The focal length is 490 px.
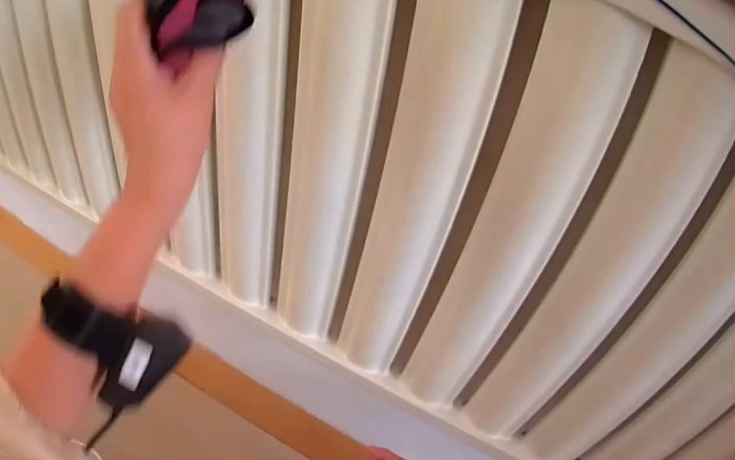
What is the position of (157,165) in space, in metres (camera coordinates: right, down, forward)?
(-0.121, -0.039, 0.264)

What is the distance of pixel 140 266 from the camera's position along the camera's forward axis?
0.28m

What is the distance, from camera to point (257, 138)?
1.454 ft

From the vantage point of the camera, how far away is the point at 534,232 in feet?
1.25

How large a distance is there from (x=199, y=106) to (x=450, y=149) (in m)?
0.19

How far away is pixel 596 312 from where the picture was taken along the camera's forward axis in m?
0.39

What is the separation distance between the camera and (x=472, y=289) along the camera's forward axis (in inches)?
17.39

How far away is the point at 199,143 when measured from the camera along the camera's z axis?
0.897 feet

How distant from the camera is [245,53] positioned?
38.4 centimetres

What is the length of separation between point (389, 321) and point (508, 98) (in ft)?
0.90

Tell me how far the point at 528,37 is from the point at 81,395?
37.8cm

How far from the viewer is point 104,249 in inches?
10.21

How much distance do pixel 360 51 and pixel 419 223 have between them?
155 mm

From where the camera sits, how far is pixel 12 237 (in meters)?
1.21

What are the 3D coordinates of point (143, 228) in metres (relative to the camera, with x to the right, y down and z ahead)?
(-0.132, -0.001, 0.269)

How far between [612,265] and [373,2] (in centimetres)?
26.7

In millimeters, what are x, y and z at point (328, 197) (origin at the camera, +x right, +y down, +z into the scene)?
(-36, -30, 446)
